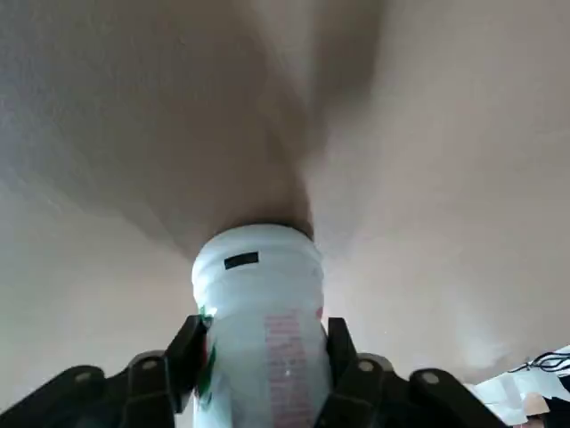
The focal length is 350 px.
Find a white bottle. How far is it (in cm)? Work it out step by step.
Position in the image: (258, 274)
Endpoints: (211, 327), (320, 325)
Size in pixels = √((320 − 211)² + (327 − 325)²) = 109 px
Physical size ≈ 4.3 cm
Depth = focal length × physical size ÷ size in pixels = 350 × 4.3 ÷ 109 = 13.8 cm
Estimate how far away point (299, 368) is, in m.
0.119
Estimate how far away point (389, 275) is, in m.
0.218
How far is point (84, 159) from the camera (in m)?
0.108
